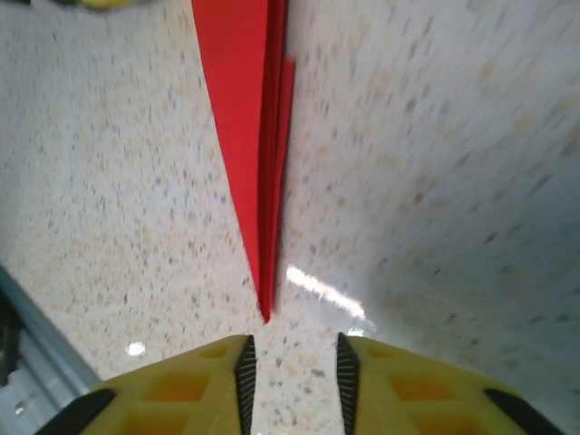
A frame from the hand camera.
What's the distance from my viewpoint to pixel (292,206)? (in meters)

Estimated at 0.131 m.

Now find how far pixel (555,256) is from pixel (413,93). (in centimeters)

It's about 5.8 cm.

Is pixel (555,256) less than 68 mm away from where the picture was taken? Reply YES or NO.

NO

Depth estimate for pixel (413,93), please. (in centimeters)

The depth is 10.4 cm.

